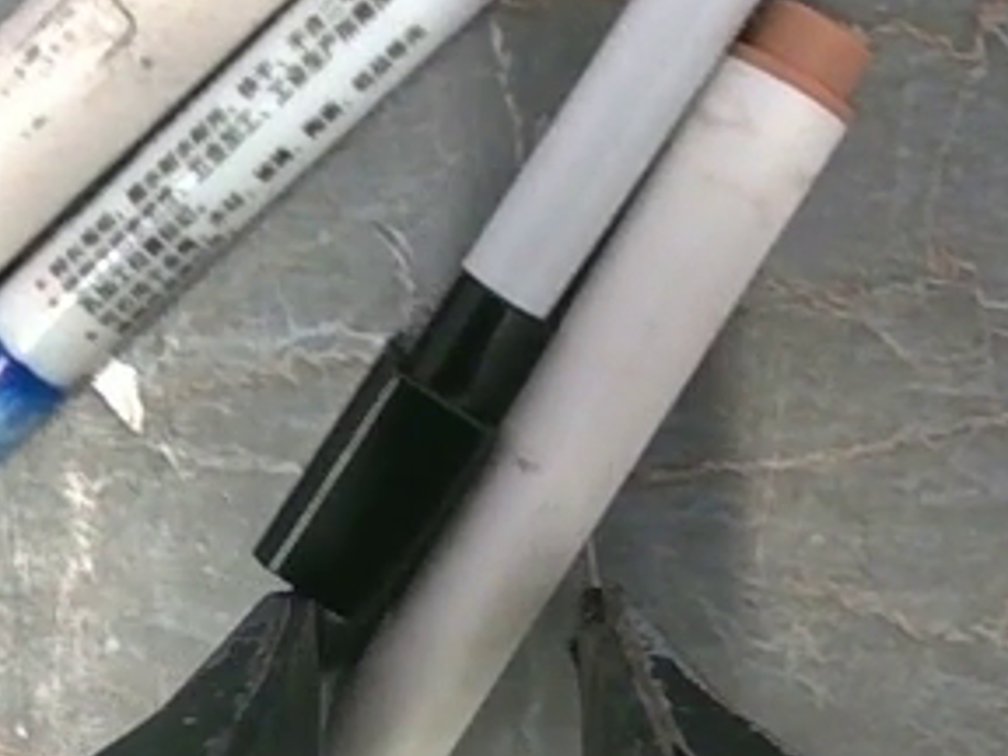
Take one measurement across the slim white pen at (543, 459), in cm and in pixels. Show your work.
Actual span ≈ 1.1 cm
Endpoints: (506, 435), (606, 499)
Span in the image = √((606 - 506)² + (499 - 435)²) = 119 px
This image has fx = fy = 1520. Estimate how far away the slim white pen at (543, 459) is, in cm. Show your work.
Distance from the camera = focal length · actual span / span in the image = 1520 · 1.1 / 119 = 14.1 cm
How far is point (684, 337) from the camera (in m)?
0.139
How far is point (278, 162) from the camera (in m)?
0.134
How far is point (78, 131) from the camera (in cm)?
13.1
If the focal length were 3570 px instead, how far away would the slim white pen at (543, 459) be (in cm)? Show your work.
Distance from the camera = focal length · actual span / span in the image = 3570 · 1.1 / 119 = 33.0 cm
